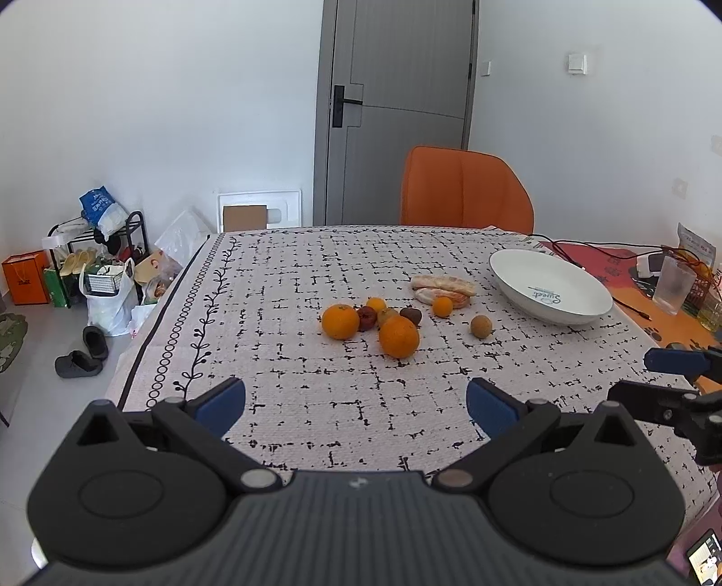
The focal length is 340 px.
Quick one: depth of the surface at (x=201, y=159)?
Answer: approximately 154.4 cm
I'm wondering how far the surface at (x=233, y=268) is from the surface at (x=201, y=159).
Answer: approximately 143.9 cm
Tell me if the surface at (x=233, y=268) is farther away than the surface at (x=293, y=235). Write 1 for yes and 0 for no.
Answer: 0
